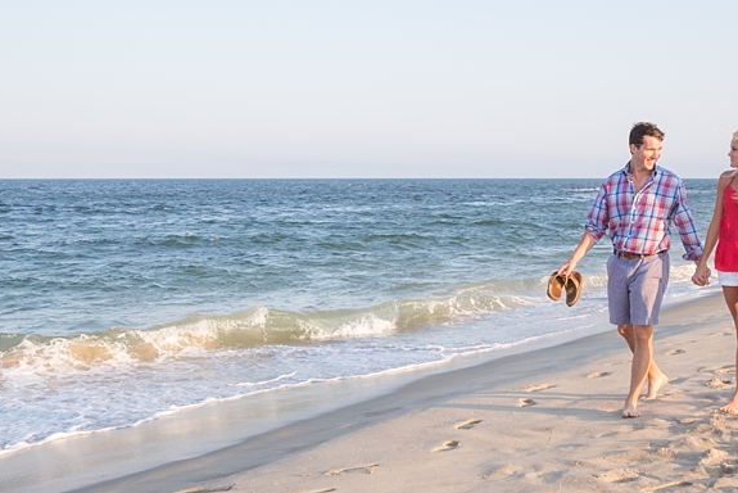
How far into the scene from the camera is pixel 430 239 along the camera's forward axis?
23.5m

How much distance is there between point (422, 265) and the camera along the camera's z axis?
59.0 feet

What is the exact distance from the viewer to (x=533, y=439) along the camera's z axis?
15.8 feet

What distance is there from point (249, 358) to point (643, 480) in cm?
607

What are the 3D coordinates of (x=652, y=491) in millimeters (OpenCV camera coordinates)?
(1313, 1132, 3721)

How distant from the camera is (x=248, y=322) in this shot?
10.9m

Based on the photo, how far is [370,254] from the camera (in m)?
19.6

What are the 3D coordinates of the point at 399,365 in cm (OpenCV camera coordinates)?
(33, 124, 857)

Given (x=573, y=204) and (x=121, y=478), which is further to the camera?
(x=573, y=204)

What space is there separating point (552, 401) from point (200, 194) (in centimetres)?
6395

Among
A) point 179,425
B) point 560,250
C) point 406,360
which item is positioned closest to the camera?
point 179,425

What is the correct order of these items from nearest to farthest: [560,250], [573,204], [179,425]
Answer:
[179,425] < [560,250] < [573,204]

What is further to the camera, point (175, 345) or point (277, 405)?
point (175, 345)

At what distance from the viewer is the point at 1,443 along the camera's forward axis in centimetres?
617

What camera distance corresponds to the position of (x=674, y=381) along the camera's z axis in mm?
5963

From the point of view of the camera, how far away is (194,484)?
4.71 metres

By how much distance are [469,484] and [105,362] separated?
6.24 metres

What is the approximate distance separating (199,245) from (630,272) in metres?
17.6

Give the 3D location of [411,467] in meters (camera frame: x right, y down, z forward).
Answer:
(0.24, 1.22, 4.50)

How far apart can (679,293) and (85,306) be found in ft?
30.7

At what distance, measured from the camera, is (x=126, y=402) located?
24.3 ft

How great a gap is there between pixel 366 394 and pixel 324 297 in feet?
21.1

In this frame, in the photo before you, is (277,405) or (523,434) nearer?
(523,434)
